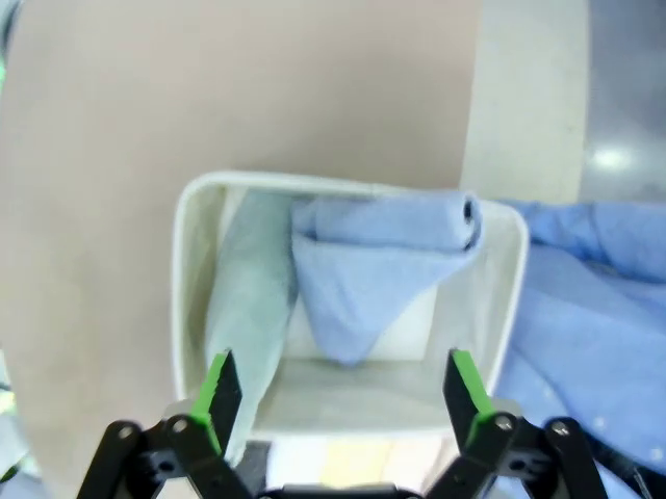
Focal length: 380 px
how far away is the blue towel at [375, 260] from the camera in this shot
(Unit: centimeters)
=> It's about 27.1 centimeters away.
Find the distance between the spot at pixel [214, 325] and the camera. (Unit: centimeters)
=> Approximately 27.7 centimeters.
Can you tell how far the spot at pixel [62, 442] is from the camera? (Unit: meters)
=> Roughly 0.419 meters from the viewpoint.
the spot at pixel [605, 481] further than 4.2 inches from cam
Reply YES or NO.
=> YES
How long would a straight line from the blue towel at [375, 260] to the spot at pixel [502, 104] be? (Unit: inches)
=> Close to 51.8 inches.
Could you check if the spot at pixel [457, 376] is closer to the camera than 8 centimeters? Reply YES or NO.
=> NO
